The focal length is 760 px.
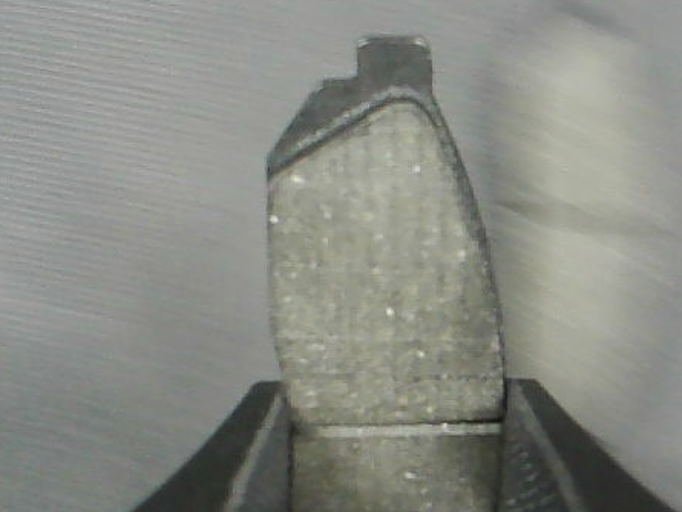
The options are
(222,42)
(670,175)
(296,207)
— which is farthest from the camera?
(222,42)

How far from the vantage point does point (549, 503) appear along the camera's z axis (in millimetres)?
90

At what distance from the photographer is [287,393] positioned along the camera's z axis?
0.114 m

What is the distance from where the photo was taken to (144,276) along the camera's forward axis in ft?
0.735

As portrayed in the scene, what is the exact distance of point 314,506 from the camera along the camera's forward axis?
11.8cm

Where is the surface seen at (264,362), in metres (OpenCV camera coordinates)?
(-0.022, 0.030, 0.219)

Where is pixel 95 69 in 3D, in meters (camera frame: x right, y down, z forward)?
(-0.070, -0.054, 0.225)

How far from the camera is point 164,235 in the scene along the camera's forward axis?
0.731 ft

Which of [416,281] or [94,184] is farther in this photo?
[94,184]

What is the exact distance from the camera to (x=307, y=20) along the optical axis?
21.5cm

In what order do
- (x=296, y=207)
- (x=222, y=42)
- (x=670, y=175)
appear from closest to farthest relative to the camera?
(x=296, y=207), (x=670, y=175), (x=222, y=42)

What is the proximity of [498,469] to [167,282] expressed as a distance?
132mm

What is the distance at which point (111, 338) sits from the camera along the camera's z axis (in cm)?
22.6

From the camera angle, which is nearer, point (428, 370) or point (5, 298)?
point (428, 370)

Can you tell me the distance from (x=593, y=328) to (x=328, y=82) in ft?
0.395

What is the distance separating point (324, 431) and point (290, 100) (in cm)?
12.4

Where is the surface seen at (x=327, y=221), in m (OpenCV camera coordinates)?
(-0.002, -0.005, 0.107)

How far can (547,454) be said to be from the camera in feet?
0.308

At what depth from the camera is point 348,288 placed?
0.109 metres

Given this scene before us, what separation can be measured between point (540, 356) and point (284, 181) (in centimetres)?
12.1

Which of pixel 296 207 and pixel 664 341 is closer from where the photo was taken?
pixel 296 207

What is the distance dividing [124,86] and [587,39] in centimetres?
13.1

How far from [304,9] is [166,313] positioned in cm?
9.5
